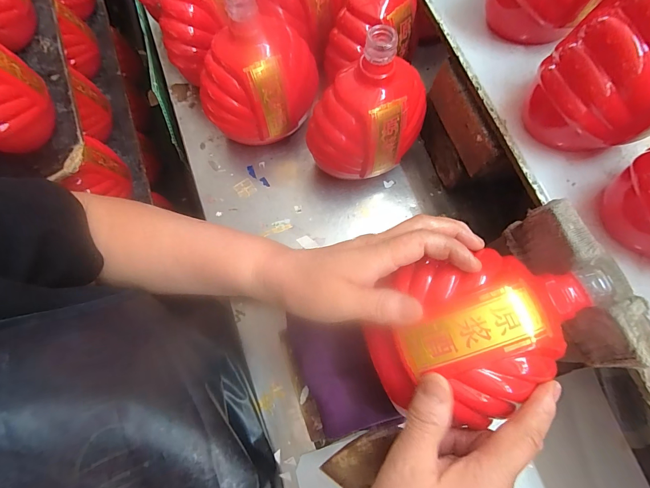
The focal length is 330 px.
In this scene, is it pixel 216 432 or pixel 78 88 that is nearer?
pixel 216 432

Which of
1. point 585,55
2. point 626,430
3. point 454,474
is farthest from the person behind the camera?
point 626,430

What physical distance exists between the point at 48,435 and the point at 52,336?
55mm

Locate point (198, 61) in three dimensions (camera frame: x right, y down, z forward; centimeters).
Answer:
(-14.7, -21.2, 38.3)

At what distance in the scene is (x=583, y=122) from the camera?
248 mm

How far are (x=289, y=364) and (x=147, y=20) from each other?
49.1 cm

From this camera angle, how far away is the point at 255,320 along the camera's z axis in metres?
0.432

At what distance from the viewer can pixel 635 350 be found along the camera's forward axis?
0.206 metres

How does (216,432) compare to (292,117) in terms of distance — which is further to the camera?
(292,117)

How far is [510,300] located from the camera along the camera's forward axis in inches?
8.37

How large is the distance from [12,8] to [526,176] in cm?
61.5

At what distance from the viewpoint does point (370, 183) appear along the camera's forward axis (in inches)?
16.16

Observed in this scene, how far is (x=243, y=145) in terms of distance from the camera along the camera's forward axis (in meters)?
0.420

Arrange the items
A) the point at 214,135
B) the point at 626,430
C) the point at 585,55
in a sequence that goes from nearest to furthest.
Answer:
the point at 585,55
the point at 626,430
the point at 214,135

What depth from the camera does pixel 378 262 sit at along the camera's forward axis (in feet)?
0.744

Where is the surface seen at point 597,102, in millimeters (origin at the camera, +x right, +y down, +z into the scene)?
(193, -100, 234)

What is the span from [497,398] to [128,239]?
308 millimetres

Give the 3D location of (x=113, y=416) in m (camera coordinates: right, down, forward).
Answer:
(-0.120, 0.098, 0.187)

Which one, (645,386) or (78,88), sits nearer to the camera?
(645,386)

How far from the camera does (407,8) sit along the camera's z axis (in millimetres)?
341

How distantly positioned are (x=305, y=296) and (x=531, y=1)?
318mm

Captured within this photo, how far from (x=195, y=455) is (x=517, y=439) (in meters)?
0.197

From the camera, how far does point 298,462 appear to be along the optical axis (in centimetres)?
32.1
